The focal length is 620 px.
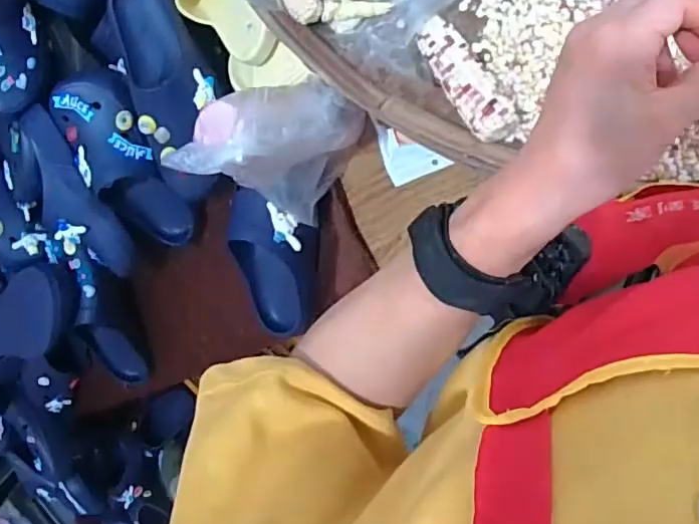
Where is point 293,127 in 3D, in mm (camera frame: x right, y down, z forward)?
(-49, -108, 504)

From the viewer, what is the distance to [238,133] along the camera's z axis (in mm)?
479

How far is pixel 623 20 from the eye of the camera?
0.688 feet

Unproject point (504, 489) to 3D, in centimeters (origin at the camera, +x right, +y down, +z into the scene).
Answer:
(4.3, 6.8, 17.2)

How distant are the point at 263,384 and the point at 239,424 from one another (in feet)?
0.078

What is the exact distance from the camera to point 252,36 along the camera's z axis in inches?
26.41

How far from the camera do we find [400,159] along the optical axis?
2.298 feet

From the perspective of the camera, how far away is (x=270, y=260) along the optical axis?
0.762 m

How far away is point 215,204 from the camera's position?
83.7cm

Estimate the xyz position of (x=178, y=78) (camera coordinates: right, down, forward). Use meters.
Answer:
(-0.209, -0.199, 0.674)

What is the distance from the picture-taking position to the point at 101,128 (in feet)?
2.399

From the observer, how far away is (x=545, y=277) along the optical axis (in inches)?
11.86

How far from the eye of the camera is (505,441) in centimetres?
18.2
